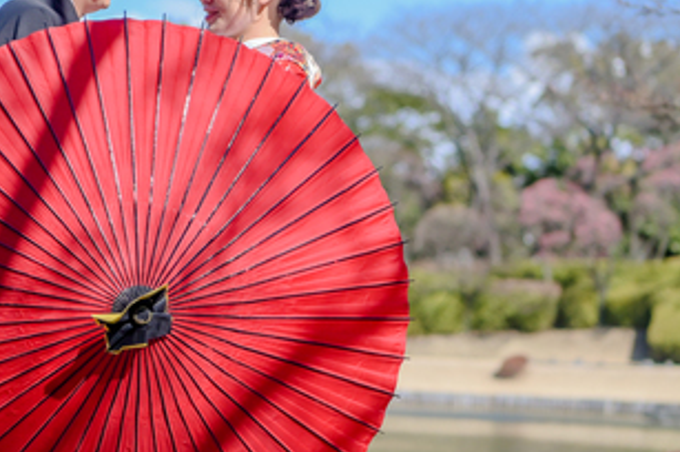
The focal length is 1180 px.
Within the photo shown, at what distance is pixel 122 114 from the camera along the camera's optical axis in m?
1.76

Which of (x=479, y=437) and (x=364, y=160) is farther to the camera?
(x=479, y=437)

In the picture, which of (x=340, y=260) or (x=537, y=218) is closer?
(x=340, y=260)

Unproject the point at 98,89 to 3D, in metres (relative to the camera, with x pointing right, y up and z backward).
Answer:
(-0.36, 0.20, -1.76)

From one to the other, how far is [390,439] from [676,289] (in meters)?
13.4

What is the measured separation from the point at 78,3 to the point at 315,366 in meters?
0.78

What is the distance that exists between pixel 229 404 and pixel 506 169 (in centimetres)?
2859

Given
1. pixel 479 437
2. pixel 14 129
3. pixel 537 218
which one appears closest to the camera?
pixel 14 129

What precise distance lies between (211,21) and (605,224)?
2414 centimetres

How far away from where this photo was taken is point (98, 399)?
1.78 m

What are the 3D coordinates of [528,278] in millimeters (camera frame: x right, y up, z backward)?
(4317, -1185, -27053)

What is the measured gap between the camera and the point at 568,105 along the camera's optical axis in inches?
1053

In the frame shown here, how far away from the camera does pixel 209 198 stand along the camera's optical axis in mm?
1788

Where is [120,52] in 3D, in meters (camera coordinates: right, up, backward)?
(-0.33, 0.26, -1.76)

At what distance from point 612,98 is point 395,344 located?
515 cm

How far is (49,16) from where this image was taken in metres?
1.98

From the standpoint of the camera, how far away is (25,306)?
173cm

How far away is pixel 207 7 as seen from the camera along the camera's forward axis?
2.21 meters

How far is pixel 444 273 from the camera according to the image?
26952mm

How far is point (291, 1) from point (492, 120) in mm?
26480

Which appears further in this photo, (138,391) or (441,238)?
(441,238)

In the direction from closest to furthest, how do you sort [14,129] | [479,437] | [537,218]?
[14,129] → [479,437] → [537,218]

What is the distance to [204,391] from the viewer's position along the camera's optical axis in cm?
182
